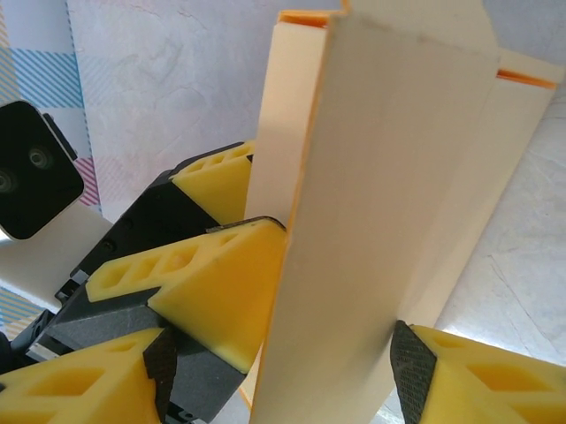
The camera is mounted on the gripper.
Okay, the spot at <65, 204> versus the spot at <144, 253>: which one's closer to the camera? The spot at <144, 253>.
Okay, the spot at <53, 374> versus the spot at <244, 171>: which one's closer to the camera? The spot at <53, 374>.
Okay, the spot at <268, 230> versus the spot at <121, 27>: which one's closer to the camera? The spot at <268, 230>.
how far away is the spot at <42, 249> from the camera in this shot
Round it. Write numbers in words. Thirteen centimetres.
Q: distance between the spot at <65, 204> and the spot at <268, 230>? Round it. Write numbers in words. Ten centimetres.
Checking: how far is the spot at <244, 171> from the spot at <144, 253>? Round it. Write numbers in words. Six centimetres.
